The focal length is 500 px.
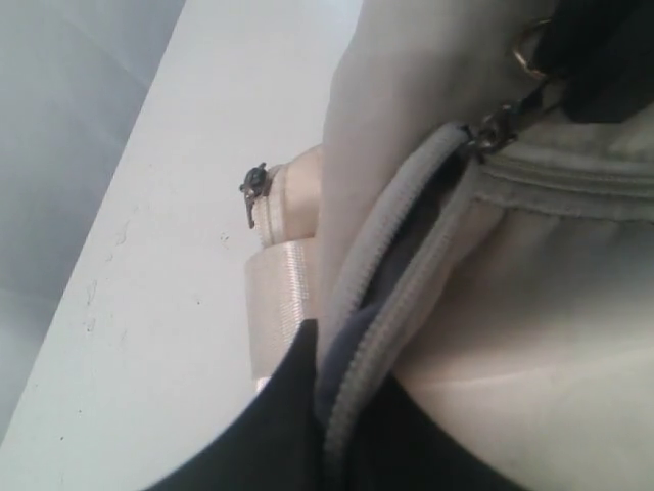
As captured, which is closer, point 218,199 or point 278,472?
point 278,472

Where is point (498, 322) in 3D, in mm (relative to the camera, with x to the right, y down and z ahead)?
(63, 36, 183)

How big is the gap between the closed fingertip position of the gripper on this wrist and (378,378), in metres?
0.033

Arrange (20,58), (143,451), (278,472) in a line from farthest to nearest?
1. (20,58)
2. (143,451)
3. (278,472)

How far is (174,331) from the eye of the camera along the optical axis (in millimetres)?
388

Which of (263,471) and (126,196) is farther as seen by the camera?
(126,196)

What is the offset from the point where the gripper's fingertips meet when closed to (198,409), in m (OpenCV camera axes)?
(-0.090, 0.098, 0.232)

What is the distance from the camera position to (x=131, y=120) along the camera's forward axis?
21.50 inches

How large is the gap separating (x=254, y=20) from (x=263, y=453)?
51.0 centimetres

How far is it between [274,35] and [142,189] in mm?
195

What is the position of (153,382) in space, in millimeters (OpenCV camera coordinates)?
(-127, 118, 376)

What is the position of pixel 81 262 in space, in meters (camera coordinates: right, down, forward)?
(-0.226, 0.036, 0.469)

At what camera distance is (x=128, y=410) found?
1.225 ft

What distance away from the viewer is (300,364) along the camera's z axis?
0.093m

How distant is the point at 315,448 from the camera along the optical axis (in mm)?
69

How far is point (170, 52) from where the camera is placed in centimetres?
55.3

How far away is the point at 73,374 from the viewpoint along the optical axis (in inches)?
16.18

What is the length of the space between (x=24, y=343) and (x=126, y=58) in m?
0.300

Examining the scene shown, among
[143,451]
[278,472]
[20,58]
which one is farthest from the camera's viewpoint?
[20,58]

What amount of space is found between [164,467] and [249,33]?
0.394m

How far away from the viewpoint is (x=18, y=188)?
17.77 inches

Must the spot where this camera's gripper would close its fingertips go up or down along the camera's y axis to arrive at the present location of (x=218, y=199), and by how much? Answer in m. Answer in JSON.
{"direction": "up", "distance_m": 0.051}

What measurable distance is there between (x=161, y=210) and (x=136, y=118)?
15.6 cm

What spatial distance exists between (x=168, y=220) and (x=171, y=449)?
187mm

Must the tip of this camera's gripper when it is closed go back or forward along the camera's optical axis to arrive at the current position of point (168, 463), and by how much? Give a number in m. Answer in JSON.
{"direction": "forward", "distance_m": 0.223}

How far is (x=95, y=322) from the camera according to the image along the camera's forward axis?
0.425 meters

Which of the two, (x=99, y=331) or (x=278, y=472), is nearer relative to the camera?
(x=278, y=472)
